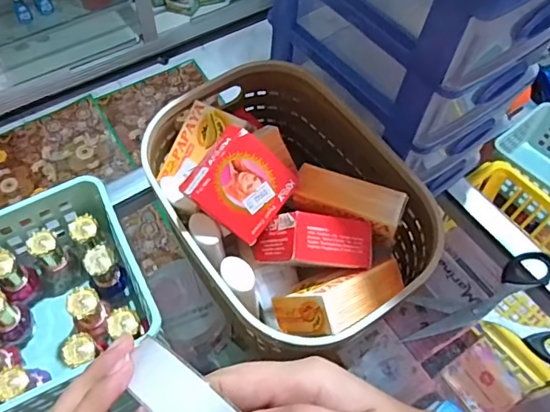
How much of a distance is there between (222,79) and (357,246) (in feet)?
0.577

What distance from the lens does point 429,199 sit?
0.357m

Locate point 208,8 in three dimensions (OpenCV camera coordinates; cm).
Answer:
(-26.5, -76.4, 184.3)

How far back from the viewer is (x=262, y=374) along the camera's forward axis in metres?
0.225

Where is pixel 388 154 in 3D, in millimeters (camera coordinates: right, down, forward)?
(82, -40, 375)

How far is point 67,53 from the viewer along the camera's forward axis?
5.714ft

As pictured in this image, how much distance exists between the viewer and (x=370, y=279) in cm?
33.2

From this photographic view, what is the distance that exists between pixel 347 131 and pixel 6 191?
150.7cm

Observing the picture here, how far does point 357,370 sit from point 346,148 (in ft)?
0.944

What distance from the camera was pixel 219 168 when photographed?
1.037 feet

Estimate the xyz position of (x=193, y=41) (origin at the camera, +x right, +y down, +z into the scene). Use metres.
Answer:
(-0.329, -0.651, 1.892)

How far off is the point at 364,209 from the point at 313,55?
0.446 feet

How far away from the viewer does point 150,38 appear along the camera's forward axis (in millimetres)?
1780

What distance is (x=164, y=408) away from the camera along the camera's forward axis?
219 mm

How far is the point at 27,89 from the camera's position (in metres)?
1.686

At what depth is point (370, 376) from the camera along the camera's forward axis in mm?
581
